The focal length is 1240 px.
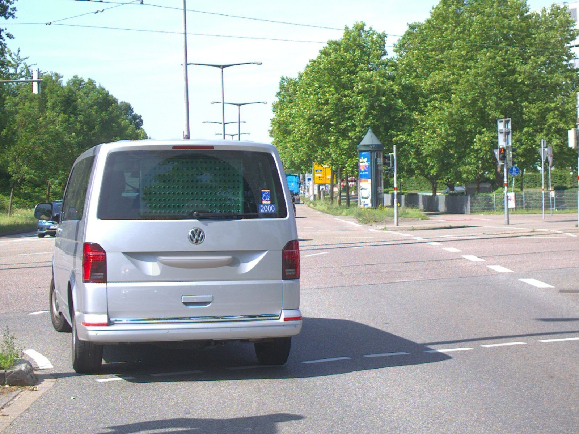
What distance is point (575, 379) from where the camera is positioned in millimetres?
10120

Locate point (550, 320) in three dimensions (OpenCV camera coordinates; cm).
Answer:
(302, 120, 1440)

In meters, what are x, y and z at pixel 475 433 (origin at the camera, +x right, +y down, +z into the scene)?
(1.20, 1.39, 8.01)

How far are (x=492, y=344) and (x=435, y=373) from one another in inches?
76.2

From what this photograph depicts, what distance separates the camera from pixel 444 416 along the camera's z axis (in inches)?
335

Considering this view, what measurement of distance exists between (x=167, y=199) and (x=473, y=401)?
2791 millimetres

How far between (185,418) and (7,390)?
6.00 feet

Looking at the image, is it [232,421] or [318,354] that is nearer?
[232,421]

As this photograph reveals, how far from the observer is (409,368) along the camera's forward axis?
10.7 m

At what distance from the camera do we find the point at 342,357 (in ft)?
37.4

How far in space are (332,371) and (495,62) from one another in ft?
230

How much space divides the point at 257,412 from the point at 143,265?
1520 millimetres

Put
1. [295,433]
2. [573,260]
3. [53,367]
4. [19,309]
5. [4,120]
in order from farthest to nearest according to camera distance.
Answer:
[4,120], [573,260], [19,309], [53,367], [295,433]

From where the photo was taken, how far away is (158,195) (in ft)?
31.7

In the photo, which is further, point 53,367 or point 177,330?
point 53,367

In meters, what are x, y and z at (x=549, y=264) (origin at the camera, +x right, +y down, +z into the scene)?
(4.93, 0.89, 23.60)

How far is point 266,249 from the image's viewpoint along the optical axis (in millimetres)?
9682

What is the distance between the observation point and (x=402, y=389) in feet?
31.8

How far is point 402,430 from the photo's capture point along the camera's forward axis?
8044 millimetres

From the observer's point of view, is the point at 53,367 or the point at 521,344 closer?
the point at 53,367

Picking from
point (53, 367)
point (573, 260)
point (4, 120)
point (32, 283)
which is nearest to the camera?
point (53, 367)

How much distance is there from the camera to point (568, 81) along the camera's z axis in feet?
261

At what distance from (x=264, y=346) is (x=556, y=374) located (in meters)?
2.55
